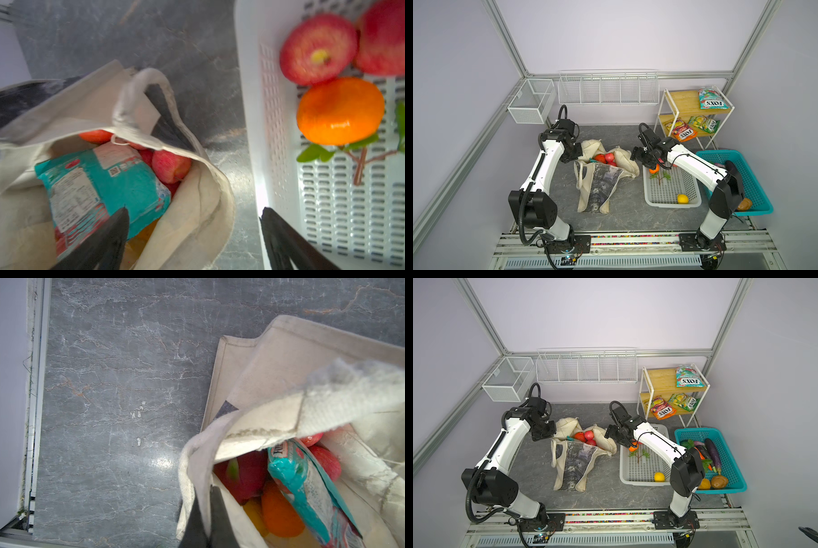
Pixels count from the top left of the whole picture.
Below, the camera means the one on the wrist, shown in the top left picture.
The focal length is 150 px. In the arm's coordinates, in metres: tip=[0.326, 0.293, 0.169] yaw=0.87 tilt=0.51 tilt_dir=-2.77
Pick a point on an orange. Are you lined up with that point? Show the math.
Orange: pixel (340, 109)
Spot straight below the gripper: (238, 142)
Gap right in the image ≈ 0.091 m
Gap up in the image ≈ 0.057 m
Image right, in the arm's axes = (cos(yaw), sin(yaw)) = (cos(0.87), sin(0.87)) = (0.645, 0.764)
Image up, in the arm's axes = (-sin(yaw), cos(yaw)) = (-0.764, 0.645)
Move = gap right * image right + gap up * image up = 0.091 * (0.645, 0.764) + 0.057 * (-0.764, 0.645) = (0.015, 0.106) m
Target = tip + move = (0.326, 0.293) + (0.015, 0.106) = (0.341, 0.399) m
Length of the move = sqrt(0.015^2 + 0.106^2) = 0.107 m
Lined up (within 0.02 m)? 0.107 >= 0.02, so no
